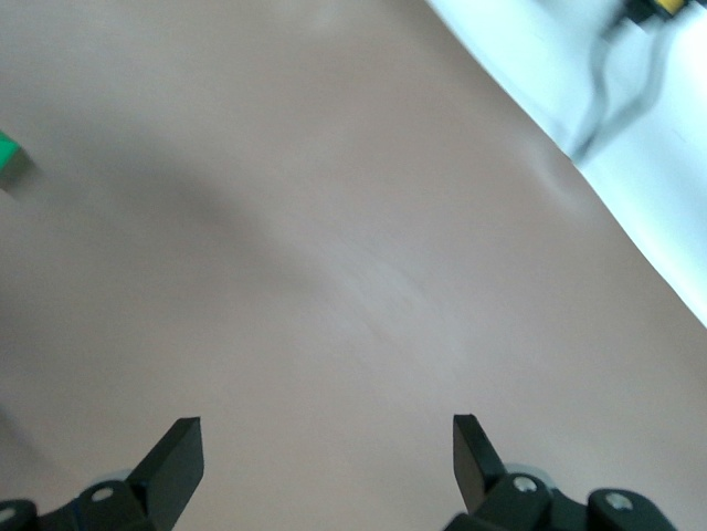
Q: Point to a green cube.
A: (9,155)
